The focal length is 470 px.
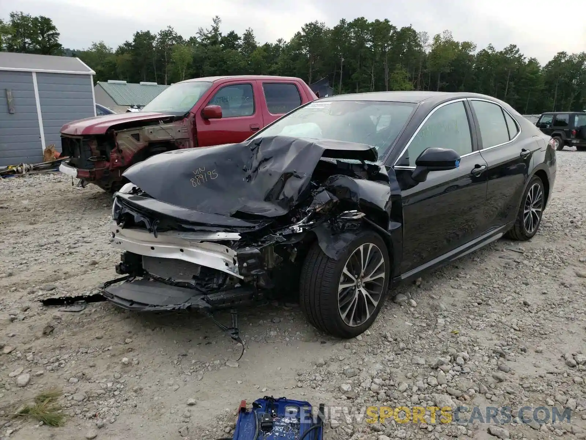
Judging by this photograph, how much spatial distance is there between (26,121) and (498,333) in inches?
519

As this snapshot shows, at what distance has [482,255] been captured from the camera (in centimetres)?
510

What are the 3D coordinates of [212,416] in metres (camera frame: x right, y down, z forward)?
(-0.44, 1.07, 2.57)

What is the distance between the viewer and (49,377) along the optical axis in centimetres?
291

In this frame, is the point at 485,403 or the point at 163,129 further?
the point at 163,129

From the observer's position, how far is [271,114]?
26.1 feet

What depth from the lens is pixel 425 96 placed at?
4.11 metres

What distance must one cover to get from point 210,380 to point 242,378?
7.7 inches

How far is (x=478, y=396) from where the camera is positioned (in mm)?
2758

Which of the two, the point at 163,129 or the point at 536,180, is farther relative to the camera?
the point at 163,129

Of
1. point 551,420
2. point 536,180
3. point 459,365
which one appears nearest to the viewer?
point 551,420

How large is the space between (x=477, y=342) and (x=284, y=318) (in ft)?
4.61

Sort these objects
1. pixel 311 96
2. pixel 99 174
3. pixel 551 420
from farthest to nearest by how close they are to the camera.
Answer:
pixel 311 96 > pixel 99 174 > pixel 551 420

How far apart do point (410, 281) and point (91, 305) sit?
2568 millimetres

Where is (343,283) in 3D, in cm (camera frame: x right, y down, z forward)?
(33, 42, 312)

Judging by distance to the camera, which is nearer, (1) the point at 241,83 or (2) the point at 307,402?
(2) the point at 307,402

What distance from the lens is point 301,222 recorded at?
2.97 metres

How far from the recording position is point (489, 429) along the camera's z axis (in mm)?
2486

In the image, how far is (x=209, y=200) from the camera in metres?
3.18

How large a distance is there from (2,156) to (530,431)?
534 inches

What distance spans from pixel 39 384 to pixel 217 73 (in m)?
81.9

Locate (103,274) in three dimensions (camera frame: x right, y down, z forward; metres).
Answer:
(-1.79, 0.51, 4.46)

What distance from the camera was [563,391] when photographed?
2.81 m
